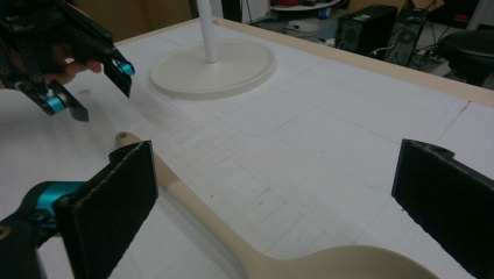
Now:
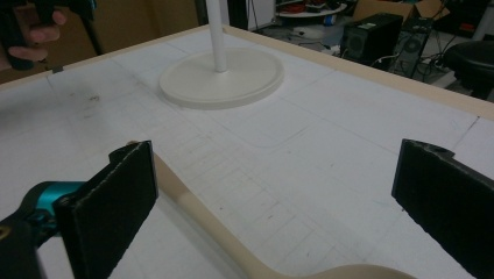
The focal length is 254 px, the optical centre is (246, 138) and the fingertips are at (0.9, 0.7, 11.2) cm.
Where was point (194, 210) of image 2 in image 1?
[184, 198]
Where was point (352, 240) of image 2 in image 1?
[342, 223]
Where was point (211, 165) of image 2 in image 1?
[202, 154]
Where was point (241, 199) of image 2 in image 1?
[232, 186]
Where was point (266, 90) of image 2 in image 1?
[257, 79]
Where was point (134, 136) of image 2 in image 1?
[124, 128]
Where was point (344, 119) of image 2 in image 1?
[336, 106]
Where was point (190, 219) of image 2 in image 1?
[180, 207]
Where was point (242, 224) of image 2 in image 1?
[233, 211]
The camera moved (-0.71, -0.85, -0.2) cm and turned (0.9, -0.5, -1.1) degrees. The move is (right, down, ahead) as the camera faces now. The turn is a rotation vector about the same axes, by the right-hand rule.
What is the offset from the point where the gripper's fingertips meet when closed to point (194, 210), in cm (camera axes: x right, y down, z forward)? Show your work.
Same point in image 1: (184, 198)
Lens distortion: small
Without the rotation = (184, 198) rotated by (-0.9, 0.5, 1.1) degrees = (185, 201)
Disparity in x = 185 - 194 = -9 px, too small to triangulate
Estimated depth: about 22.6 cm
Right of the camera = (x - centre x) * depth / focal length = (194 - 246) * 22.6 / 254 = -4.6 cm
Down from the camera = (y - centre y) * depth / focal length = (210 - 138) * 22.6 / 254 = 6.4 cm
Offset = (right, down, depth) - fingertips = (-4.6, 6.4, 22.6) - (0.9, 0.7, 11.2) = (-5.5, 5.7, 11.4) cm
Would the fingertips close on that exact spot? no
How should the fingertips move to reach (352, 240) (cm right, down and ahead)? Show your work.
Same point in image 1: (342, 223)
Lens distortion: small
Without the rotation = (342, 223) rotated by (-0.9, 0.5, 1.1) degrees = (343, 230)
Disparity in y = 230 - 240 = -10 px
Pixels from centre = 230 - 138 = 92 px
Depth = (focal length * move down - pixels from centre * move ahead) / disparity = (254 * (-0.85) - 92 * (-0.2)) / (-10) = (-215.9 - (-18.4)) / (-10) = -197.5 / (-10) = 19.8 cm
Right of the camera = (x - centre x) * depth / focal length = (352 - 246) * 19.8 / 254 = 8.3 cm
Down from the camera = (y - centre y) * depth / focal length = (240 - 138) * 19.8 / 254 = 8.0 cm
Offset = (right, down, depth) - fingertips = (8.3, 8.0, 19.8) - (0.9, 0.7, 11.2) = (7.4, 7.3, 8.6) cm
Would the fingertips close on that exact spot? no
